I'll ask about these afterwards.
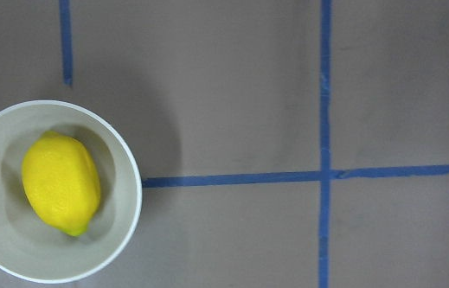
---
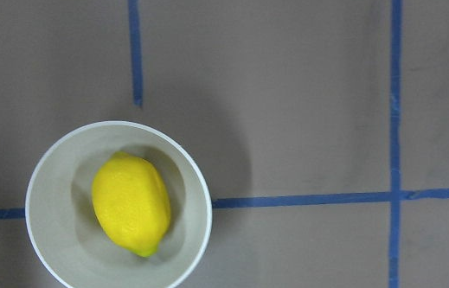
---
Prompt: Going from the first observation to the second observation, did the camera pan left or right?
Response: left

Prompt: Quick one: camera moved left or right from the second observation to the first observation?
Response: right

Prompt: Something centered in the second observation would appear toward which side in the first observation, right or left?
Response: left

